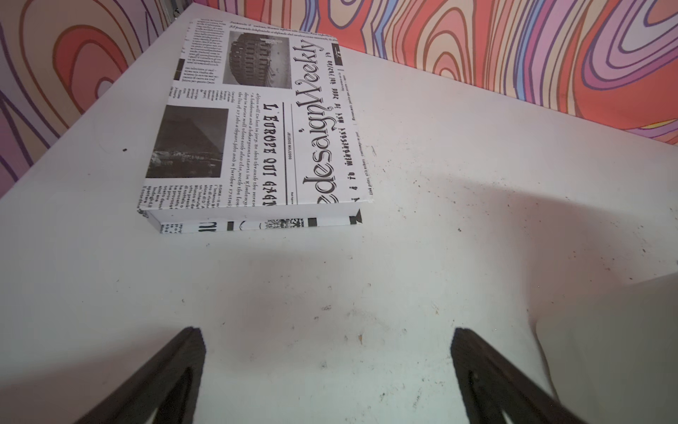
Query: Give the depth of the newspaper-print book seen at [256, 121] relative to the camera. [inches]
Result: Depth: 8.9 in.
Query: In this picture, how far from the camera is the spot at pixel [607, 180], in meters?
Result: It's 0.372 m away.
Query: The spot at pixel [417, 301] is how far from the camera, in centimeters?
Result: It's about 21.7 cm away.
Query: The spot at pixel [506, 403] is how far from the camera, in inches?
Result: Depth: 2.5 in.
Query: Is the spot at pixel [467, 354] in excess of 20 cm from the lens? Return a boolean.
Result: False
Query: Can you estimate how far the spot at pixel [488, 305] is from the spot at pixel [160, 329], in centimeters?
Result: Close to 27.9 cm.
